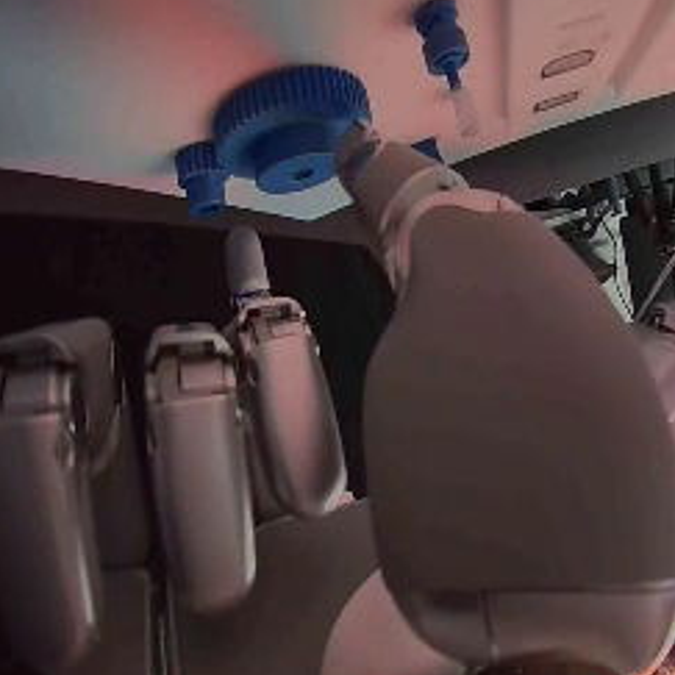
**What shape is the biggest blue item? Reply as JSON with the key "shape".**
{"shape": "round"}

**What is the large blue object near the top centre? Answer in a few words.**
A toothed gear

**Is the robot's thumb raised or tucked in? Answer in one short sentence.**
The robot's thumb is raised.

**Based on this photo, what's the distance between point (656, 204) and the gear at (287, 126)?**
0.822 m

